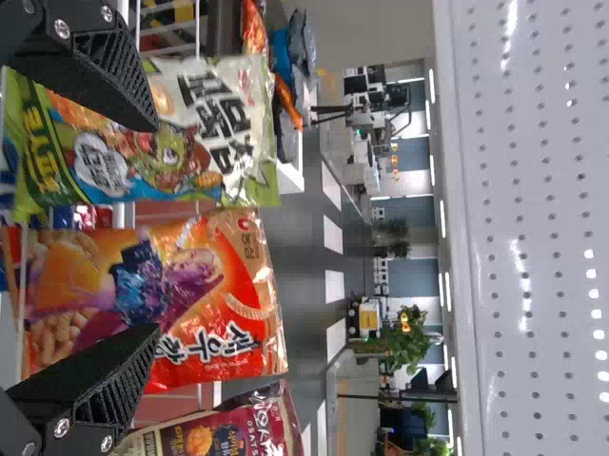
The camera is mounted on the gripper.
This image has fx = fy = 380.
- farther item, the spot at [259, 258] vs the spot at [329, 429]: The spot at [329, 429]
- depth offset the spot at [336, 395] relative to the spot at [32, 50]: 4875 mm
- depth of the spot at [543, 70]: 322 mm
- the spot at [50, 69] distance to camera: 106 mm
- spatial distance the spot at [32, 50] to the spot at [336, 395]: 5416 mm
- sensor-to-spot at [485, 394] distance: 314 mm
